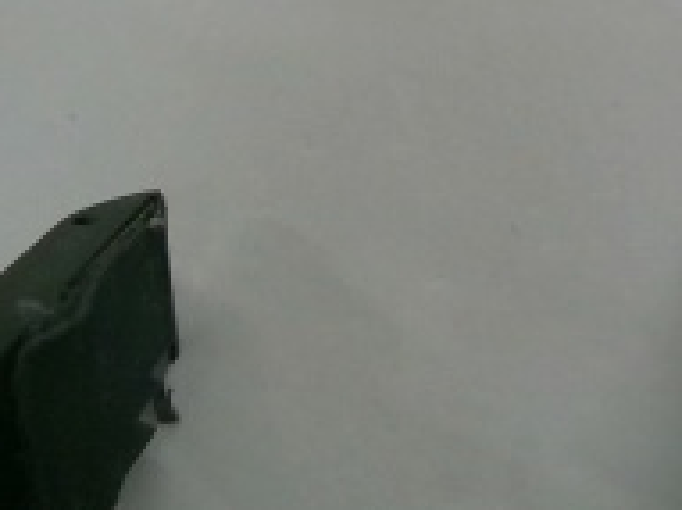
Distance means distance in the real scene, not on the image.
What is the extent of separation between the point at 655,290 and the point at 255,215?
60 mm

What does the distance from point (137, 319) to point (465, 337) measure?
0.153 ft

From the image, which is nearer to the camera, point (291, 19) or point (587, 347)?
point (587, 347)

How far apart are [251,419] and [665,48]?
0.090m

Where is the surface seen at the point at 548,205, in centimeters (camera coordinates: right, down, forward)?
(3.2, -0.8, 11.6)

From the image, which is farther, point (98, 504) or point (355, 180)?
point (355, 180)

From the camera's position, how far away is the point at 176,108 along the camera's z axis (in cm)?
12.7

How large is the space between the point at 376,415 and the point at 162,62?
0.225 ft

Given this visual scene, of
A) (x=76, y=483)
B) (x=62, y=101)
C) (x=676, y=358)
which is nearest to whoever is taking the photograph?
(x=76, y=483)

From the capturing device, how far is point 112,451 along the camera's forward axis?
7.9cm

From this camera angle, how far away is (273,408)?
0.108 meters

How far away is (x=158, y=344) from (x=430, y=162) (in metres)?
0.051

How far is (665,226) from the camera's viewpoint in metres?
0.114

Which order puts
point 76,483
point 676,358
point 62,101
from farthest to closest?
point 62,101, point 676,358, point 76,483

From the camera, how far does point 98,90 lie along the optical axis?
13.0cm

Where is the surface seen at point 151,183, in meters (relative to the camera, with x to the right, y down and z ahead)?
(-0.029, -0.011, 0.122)

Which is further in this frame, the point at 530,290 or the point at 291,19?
the point at 291,19

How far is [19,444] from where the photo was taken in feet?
0.216

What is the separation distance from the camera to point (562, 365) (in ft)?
0.352

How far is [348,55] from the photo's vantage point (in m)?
0.129

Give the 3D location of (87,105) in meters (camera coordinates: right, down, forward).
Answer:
(-0.041, -0.025, 0.129)

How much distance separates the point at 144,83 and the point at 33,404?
0.247ft

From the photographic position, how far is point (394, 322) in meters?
0.111
